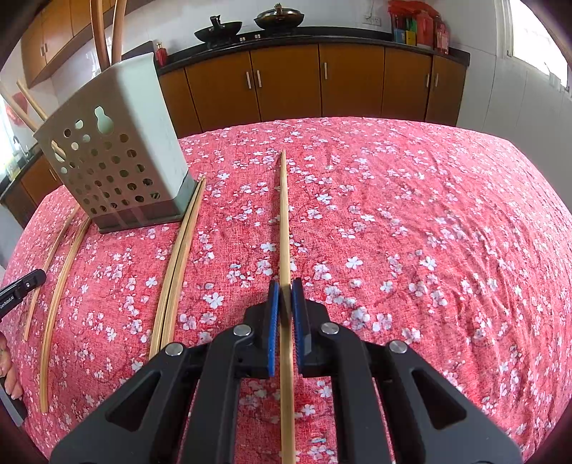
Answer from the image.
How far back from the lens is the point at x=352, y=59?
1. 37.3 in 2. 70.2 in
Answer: 1. 37.3 in
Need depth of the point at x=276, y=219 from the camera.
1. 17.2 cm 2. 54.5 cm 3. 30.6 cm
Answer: 1. 17.2 cm
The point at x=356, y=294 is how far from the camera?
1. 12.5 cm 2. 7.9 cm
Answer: 1. 12.5 cm
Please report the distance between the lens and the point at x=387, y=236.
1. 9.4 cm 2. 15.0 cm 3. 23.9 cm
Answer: 2. 15.0 cm
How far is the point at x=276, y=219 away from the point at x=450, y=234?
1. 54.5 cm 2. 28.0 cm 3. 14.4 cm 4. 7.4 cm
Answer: 3. 14.4 cm
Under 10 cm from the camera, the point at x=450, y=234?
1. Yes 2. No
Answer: 2. No
